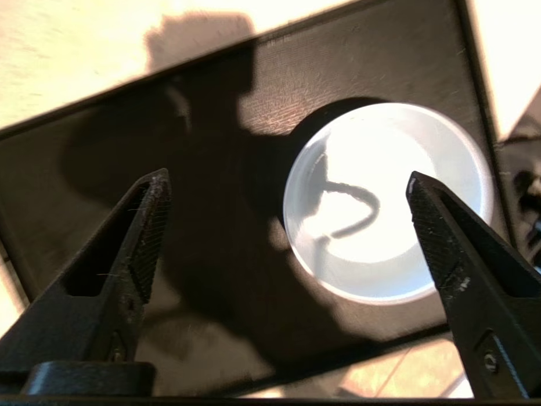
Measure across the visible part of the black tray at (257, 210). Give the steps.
Real span ≈ 24.8 cm
Edge pixels: (203, 58), (316, 373)
Span in pixels = √((316 − 203)² + (373 − 58)²) = 335 px
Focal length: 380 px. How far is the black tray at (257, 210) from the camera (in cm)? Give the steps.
Depth = focal length × real span ÷ span in pixels = 380 × 24.8 ÷ 335 = 28.1 cm
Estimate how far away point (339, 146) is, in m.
0.254
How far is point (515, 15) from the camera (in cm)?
25.9
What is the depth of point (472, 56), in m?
0.254
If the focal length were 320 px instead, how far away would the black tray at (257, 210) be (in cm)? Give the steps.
Depth = focal length × real span ÷ span in pixels = 320 × 24.8 ÷ 335 = 23.7 cm
